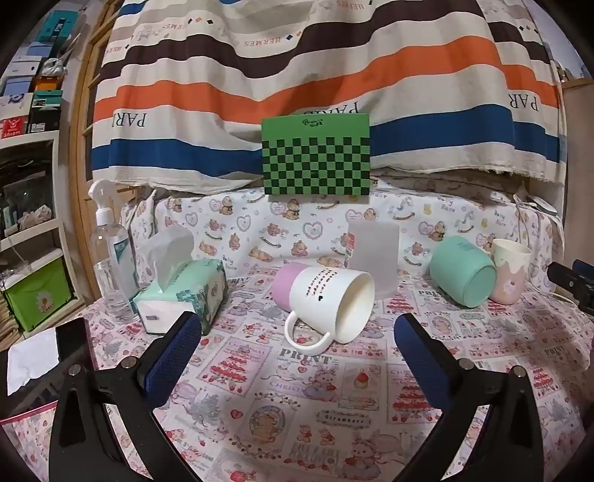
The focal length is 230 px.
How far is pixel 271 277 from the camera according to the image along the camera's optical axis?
40.0cm

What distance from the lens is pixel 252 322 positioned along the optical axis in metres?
0.277

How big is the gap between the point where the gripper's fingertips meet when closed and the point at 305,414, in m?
0.104

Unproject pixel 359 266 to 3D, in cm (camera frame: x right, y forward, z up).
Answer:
(9.3, 32.5, -2.7)

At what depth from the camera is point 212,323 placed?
0.270 m

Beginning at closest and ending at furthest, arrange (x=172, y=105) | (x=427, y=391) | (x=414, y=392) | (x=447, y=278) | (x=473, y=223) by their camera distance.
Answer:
(x=427, y=391) → (x=414, y=392) → (x=447, y=278) → (x=473, y=223) → (x=172, y=105)

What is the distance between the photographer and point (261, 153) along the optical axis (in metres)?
0.433

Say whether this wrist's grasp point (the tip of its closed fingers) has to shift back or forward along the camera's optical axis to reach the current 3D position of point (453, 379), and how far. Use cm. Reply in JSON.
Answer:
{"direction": "back", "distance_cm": 7.8}

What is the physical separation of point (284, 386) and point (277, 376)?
1.5 centimetres

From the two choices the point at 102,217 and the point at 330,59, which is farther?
the point at 330,59

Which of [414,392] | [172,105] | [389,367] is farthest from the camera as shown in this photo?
[172,105]

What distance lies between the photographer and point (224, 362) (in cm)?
20.7

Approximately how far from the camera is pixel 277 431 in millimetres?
134

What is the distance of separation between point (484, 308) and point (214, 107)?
0.599 meters

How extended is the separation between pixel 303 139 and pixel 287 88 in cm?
14.2

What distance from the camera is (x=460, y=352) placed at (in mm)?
190

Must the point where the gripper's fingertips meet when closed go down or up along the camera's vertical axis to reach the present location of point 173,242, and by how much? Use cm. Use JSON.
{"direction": "up", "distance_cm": 4.2}

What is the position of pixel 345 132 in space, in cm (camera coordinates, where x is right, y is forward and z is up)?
(7.6, 31.3, 17.8)

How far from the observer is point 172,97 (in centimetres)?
35.5

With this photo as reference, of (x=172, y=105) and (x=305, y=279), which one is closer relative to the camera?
(x=305, y=279)

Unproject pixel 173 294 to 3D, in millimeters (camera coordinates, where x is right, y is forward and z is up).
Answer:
(-142, 234, -55)

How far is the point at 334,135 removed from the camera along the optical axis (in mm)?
318

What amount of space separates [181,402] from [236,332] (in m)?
0.116

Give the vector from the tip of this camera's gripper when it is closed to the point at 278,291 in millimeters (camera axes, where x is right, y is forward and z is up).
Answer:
(-21, 146, -19)

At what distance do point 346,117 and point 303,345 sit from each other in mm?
322

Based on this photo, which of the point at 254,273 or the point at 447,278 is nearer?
the point at 447,278

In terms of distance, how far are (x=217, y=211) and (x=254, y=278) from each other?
0.155m
